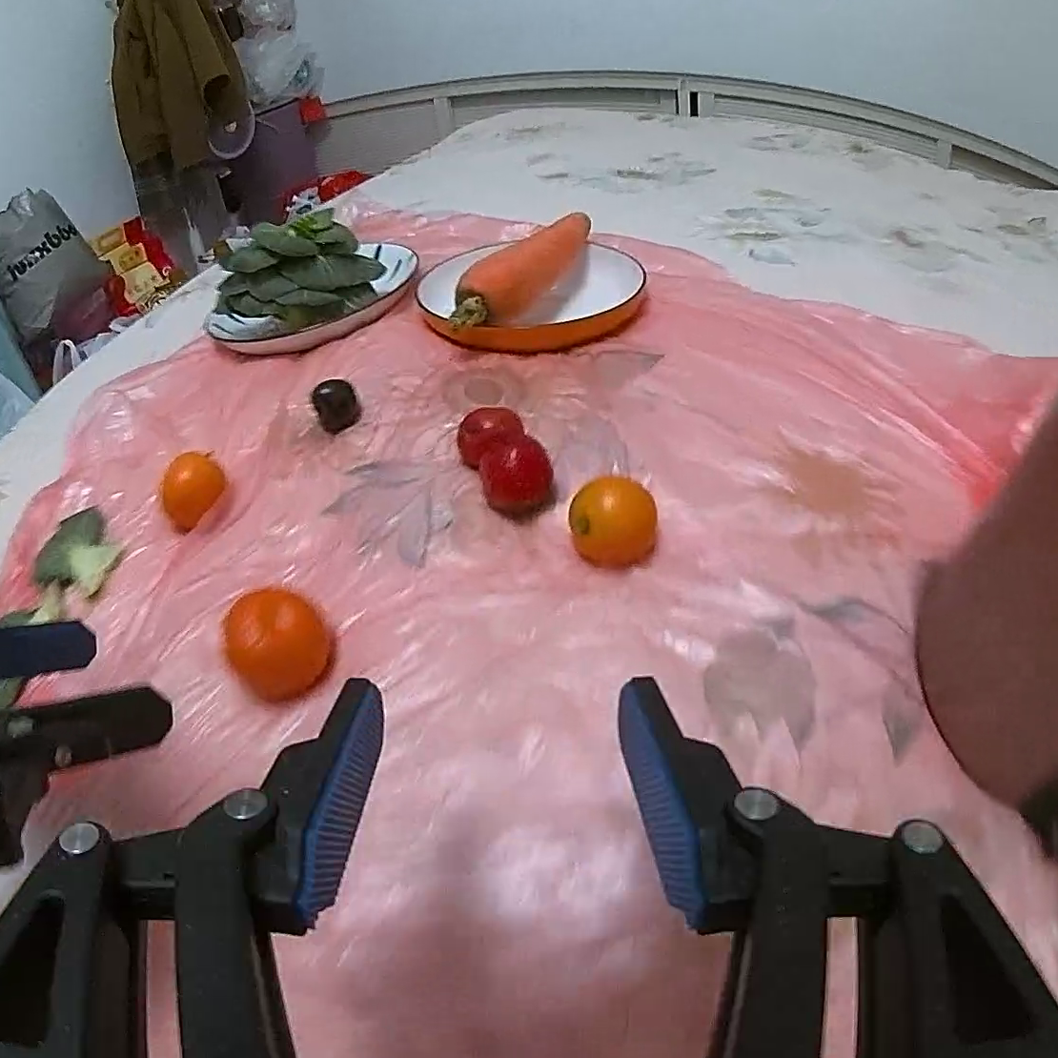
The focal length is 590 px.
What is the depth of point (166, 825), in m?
0.180
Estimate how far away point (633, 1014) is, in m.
0.125
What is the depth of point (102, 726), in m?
0.122
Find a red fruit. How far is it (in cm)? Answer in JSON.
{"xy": [487, 425], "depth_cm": 28.4}
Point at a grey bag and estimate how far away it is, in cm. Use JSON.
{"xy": [42, 266], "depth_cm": 99.3}
